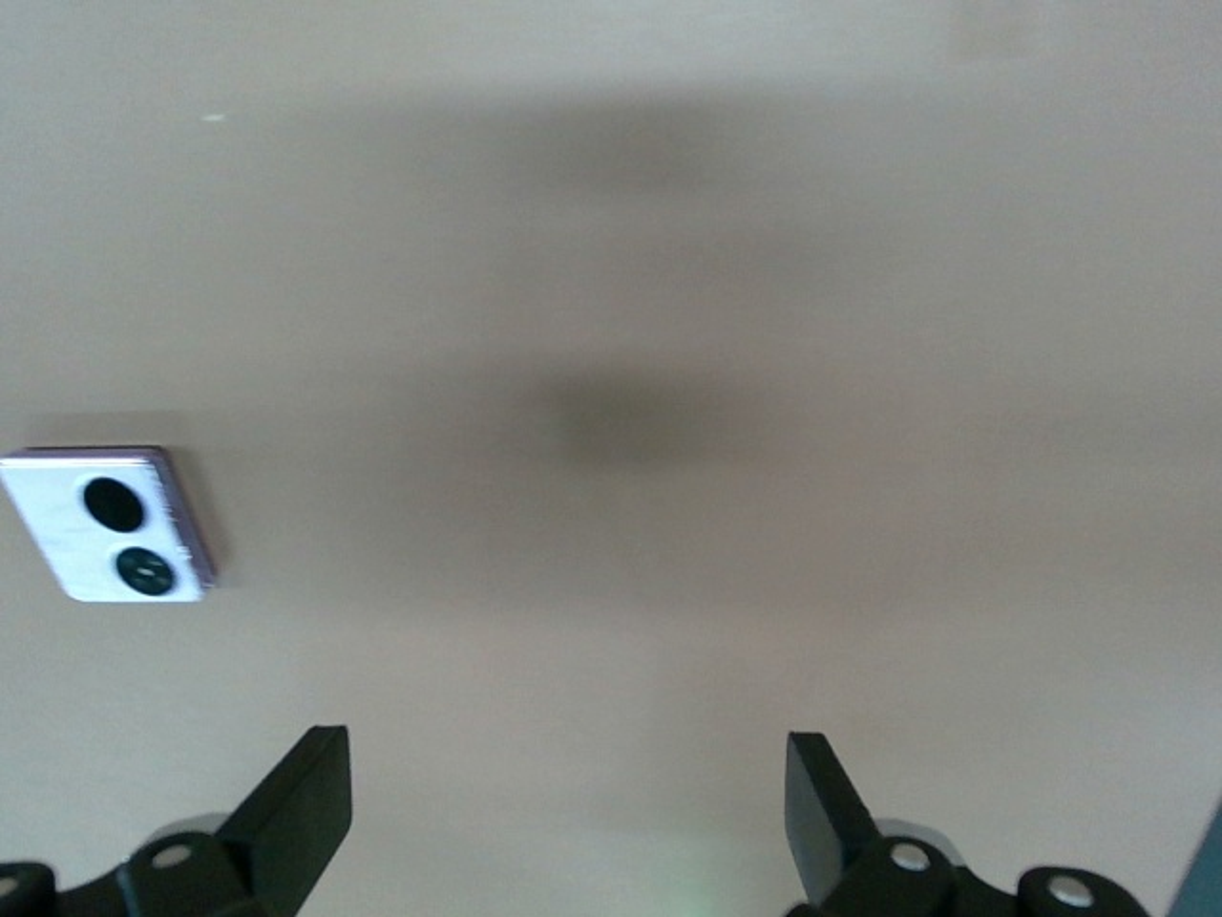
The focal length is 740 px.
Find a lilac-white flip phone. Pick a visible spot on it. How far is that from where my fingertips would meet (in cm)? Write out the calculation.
Where the fingertips would meet: at (570, 746), depth ~ 16.4 cm
Lilac-white flip phone: at (113, 526), depth ~ 36.2 cm
Forward = object depth - fingertip depth = 36.2 - 16.4 = 19.8 cm
Right of the fingertips ~ -23.8 cm
Down from the fingertips ~ -3.3 cm
Straight-line distance = sqrt(forward**2 + right**2 + down**2) = sqrt(19.8**2 + (-23.8)**2 + (-3.3)**2) = 31.1 cm
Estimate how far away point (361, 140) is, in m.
0.276
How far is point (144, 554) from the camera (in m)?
0.368
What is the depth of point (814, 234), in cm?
28.5
